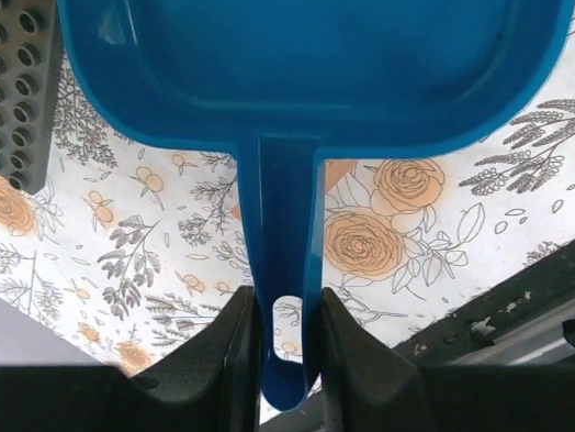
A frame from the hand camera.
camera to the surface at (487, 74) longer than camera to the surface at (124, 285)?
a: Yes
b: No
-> b
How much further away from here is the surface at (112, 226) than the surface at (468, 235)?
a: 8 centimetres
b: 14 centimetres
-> a
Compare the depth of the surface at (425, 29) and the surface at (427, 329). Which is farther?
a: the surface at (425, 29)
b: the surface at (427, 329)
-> b
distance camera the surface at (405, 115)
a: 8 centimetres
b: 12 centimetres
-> b
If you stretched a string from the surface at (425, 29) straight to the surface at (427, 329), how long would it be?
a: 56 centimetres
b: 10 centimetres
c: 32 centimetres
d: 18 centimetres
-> d
